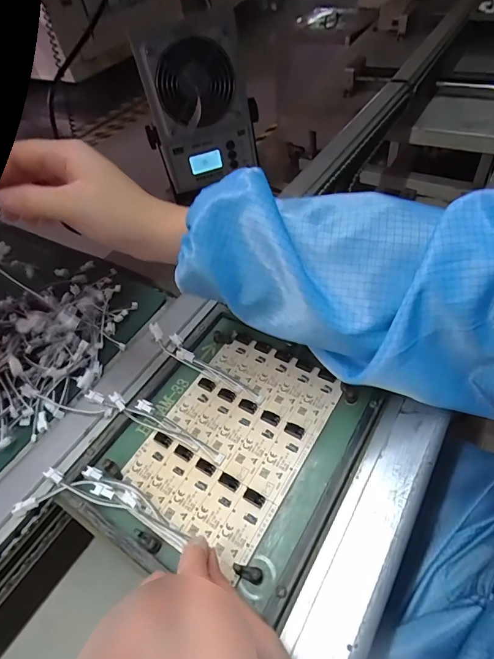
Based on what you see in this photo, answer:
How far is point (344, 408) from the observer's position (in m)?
0.347

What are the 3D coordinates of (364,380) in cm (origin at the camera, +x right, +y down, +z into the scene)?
(8.6, 3.8, 28.7)

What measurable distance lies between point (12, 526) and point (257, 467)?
20.1cm

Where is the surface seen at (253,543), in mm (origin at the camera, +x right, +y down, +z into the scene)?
(5, 157, 288)

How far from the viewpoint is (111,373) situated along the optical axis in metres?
0.397

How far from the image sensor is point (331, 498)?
0.954 ft

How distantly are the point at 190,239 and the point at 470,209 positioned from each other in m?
0.176

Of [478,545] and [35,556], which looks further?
[478,545]

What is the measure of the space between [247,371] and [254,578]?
0.174m

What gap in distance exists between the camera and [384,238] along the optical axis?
257 mm

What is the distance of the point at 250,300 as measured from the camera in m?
0.279

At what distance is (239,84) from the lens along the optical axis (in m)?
0.564

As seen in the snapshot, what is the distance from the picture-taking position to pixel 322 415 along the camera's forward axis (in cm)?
34.6

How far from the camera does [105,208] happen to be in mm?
257

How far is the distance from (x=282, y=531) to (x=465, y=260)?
22.7 cm

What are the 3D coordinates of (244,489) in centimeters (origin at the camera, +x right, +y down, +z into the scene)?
(-0.2, 12.7, 31.1)

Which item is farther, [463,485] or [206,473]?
[463,485]

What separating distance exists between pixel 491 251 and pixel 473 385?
0.117 meters

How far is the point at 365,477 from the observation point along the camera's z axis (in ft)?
1.000

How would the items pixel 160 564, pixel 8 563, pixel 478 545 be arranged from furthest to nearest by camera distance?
pixel 478 545
pixel 8 563
pixel 160 564

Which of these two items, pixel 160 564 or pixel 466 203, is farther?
pixel 160 564

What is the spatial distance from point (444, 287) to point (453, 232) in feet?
0.114

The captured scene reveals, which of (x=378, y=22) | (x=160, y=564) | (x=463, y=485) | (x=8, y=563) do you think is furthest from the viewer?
(x=378, y=22)
